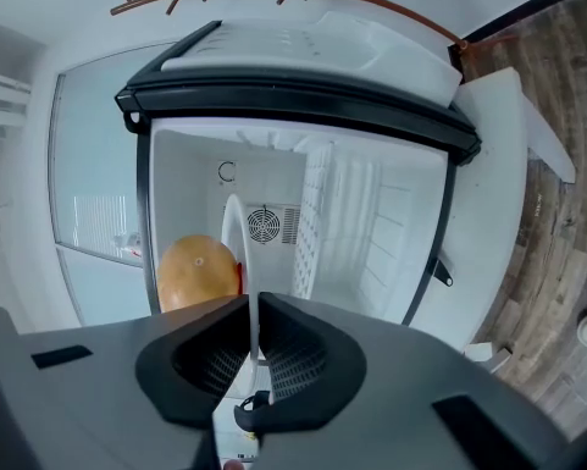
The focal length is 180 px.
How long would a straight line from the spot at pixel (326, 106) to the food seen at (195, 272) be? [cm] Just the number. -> 17
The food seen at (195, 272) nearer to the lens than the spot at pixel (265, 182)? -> yes
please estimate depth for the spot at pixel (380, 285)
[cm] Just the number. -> 38
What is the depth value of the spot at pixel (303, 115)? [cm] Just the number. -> 18
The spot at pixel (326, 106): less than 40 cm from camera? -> yes
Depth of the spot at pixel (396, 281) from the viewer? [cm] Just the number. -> 34
